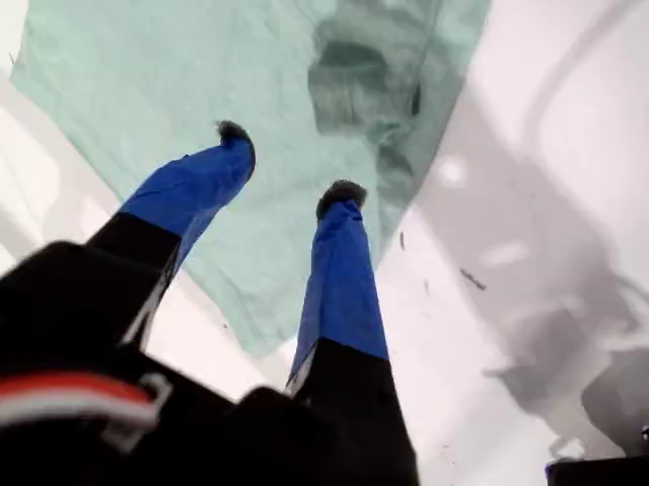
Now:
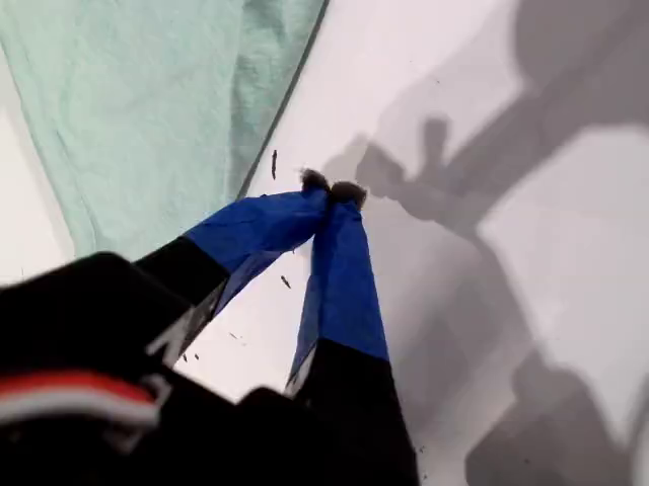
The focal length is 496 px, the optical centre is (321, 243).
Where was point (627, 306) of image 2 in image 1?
out of view
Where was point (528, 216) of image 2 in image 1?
[637, 234]
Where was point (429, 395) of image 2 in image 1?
[571, 353]
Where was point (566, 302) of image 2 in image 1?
out of view
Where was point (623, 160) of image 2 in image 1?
out of view
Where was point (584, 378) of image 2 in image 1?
out of view
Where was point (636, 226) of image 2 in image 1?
out of view
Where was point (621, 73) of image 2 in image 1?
out of view
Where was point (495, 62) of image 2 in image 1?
[603, 143]
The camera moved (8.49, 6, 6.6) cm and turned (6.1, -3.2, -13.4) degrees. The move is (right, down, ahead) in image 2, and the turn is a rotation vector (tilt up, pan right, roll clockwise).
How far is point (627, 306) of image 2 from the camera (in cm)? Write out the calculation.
Same point in image 1: out of view, so can't triangulate
Depth: about 13.2 cm
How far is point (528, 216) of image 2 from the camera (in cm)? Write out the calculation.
Same point in image 1: (637, 234)
Lens distortion: small
With the camera's turn undone = (637, 234) rotated by (-6.1, 3.2, 13.4) degrees = (668, 368)
Parallax in y = 368 - 216 = 152 px
Pixels from centre = 368 - 243 = 125 px
Depth = (focal length * move down - pixels from centre * move ahead) / parallax = (496 * 6 - 125 * 6.6) / 152 = (2976 - 825) / 152 = 2151 / 152 = 14.2 cm
